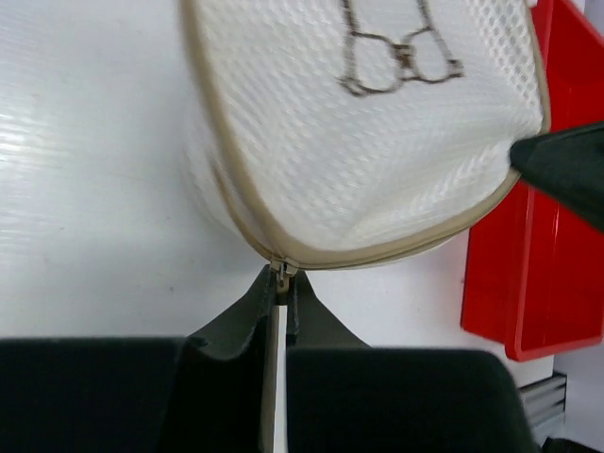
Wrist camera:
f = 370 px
(1) Tell me: pixel (218, 287) or pixel (23, 180), which is nearer the camera?
Solution: Pixel (23, 180) is the nearer one.
(2) Depth to pixel (553, 268), please.
Solution: It's roughly 60.5 centimetres from the lens.
(3) Estimate the distance between the camera and pixel (283, 168).
Solution: 12.1 centimetres, roughly.
(4) From the camera, how far is pixel (267, 67)?
Solution: I'd say 12.2 centimetres.
(5) Given pixel (462, 165) and pixel (94, 214), return the one farther from the camera.
Solution: pixel (94, 214)
(6) What is the Euclidean distance between pixel (462, 165) and pixel (283, 168)?
Solution: Straight line: 7.6 centimetres.
